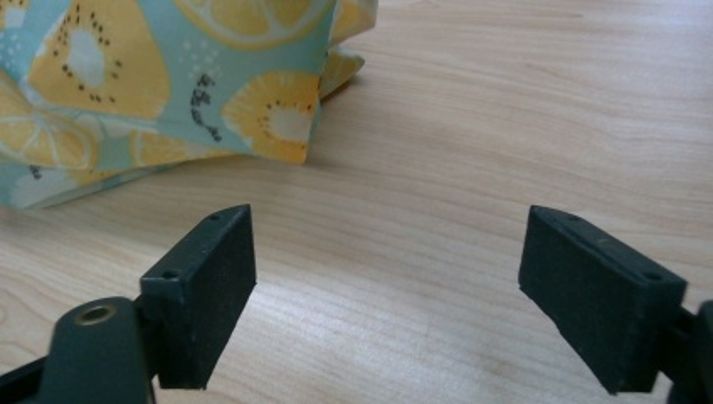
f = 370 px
The light wooden table at <523, 110> and the folded cloth at <158, 76>: which of them is farther from the lens? -> The light wooden table.
How far away from the viewer does point <281, 298> sit? -> 149 millimeters.
Where along the depth axis is point <475, 379>, counting from the camera? -> 123 millimeters.
Quick check: how far is the folded cloth at <158, 76> from the light wooden table at <523, 110>? -> 174 millimeters.
Point <291, 362> further away than point <64, 293>? (Y/N) -> N.
